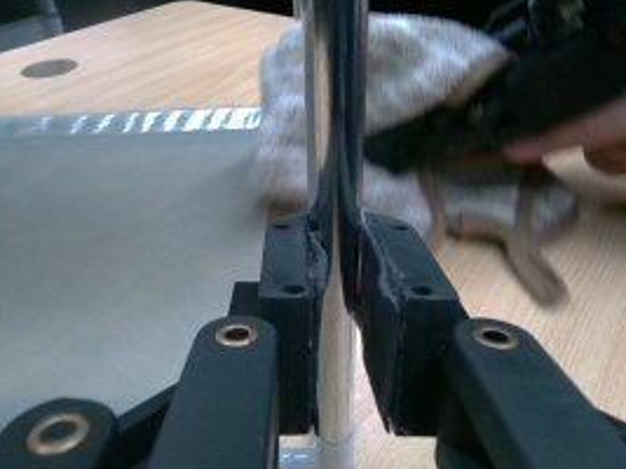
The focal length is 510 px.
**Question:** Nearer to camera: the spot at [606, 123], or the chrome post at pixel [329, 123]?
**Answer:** the chrome post at pixel [329, 123]

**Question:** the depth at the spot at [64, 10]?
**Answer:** around 1818 millimetres

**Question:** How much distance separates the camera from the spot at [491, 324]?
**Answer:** around 76 millimetres

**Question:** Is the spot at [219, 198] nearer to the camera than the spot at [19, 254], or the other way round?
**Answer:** the spot at [19, 254]

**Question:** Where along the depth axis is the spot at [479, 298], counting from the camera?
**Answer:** around 224 millimetres

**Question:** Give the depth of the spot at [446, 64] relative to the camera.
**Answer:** around 212 millimetres

